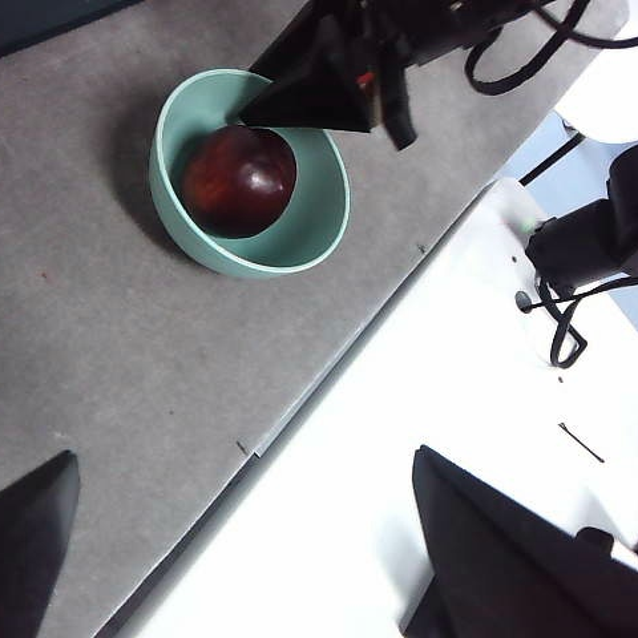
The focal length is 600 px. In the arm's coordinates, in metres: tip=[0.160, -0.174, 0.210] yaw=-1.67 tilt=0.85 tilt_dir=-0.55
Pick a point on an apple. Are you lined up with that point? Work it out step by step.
Apple: at (239, 178)
Where the gripper would land if lowered straight down: (71, 522)
Offset right in the picture ≈ 0.058 m
Offset up in the picture ≈ 0.169 m
Picture right, in the arm's axes = (cos(yaw), sin(yaw)) = (cos(-1.67), sin(-1.67)) = (-0.099, -0.995)
Picture up, in the arm's axes = (-sin(yaw), cos(yaw)) = (0.995, -0.099)
Move = offset right · picture right + offset up · picture up = 0.058 · (-0.099, -0.995) + 0.169 · (0.995, -0.099) = (0.162, -0.074) m
New position = tip + move = (0.160, -0.174) + (0.162, -0.074) = (0.322, -0.248) m
Length of the move = √(0.162² + (-0.074)²) = 0.178 m
Lined up (within 0.02 m)? 0.178 ≥ 0.02, so no
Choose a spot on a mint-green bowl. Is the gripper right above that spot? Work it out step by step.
Mint-green bowl: at (206, 100)
Where the gripper would land if lowered straight down: (71, 522)
Offset right in the picture ≈ 0.044 m
Offset up in the picture ≈ 0.228 m
Picture right, in the arm's axes = (cos(yaw), sin(yaw)) = (cos(-1.67), sin(-1.67)) = (-0.099, -0.995)
Picture up, in the arm's axes = (-sin(yaw), cos(yaw)) = (0.995, -0.099)
Move = offset right · picture right + offset up · picture up = 0.044 · (-0.099, -0.995) + 0.228 · (0.995, -0.099) = (0.223, -0.066) m
New position = tip + move = (0.160, -0.174) + (0.223, -0.066) = (0.383, -0.240) m
Length of the move = √(0.223² + (-0.066)²) = 0.233 m
Lined up (within 0.02 m)? 0.233 ≥ 0.02, so no
